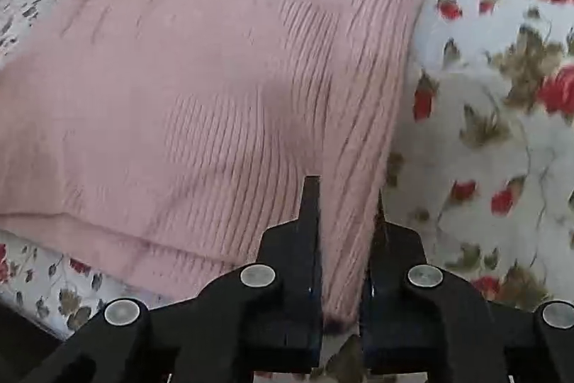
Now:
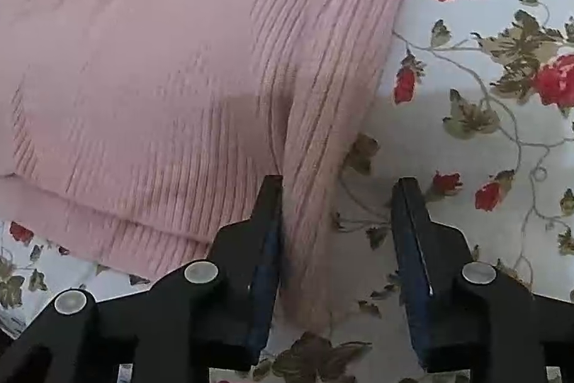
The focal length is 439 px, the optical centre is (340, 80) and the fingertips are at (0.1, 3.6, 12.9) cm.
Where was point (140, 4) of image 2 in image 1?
[172, 36]
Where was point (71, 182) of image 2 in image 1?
[118, 215]
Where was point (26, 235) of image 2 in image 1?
[84, 268]
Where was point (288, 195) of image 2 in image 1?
[327, 216]
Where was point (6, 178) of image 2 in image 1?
[57, 216]
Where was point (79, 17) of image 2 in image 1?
[114, 54]
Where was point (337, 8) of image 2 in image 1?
[358, 36]
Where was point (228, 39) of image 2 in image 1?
[258, 72]
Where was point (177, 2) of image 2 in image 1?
[206, 37]
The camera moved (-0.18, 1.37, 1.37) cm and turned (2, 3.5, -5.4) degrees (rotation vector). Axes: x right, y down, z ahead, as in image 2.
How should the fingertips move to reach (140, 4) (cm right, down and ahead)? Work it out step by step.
Same point in image 1: (172, 36)
Lens distortion: too large to triangulate
Depth ≈ 18.4 cm
Right of the camera ≈ -9.2 cm
Down from the camera ≈ -3.5 cm
From the fingertips = (right, down, depth) − fingertips = (-9.2, -3.5, 18.4) − (0.1, 3.6, 12.9) = (-9.3, -7.1, 5.5) cm
Would the fingertips close on that exact spot? no
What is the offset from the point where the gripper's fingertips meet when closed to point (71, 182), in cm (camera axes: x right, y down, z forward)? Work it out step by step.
Same point in image 1: (118, 215)
Lens distortion: noticeable, but triangulation still works here
Without the rotation = (118, 215) rotated by (-2, -3.5, 5.4) degrees = (67, 213)
Parallax in y = 213 − 182 = 31 px
Pixels from centre = 213 − 80 = 133 px
Depth = (focal length × move down − pixels from centre × move ahead) ÷ parallax = (439 × 1.37 − 133 × 1.37) ÷ 31 = (601.43 − 182.21) ÷ 31 = 419.22 ÷ 31 = 13.5 cm
Right of the camera ≈ -9.8 cm
Down from the camera ≈ 3.7 cm
From the fingertips = (right, down, depth) − fingertips = (-9.8, 3.7, 13.5) − (0.1, 3.6, 12.9) = (-9.9, 0.1, 0.6) cm
Would the fingertips close on that exact spot? no
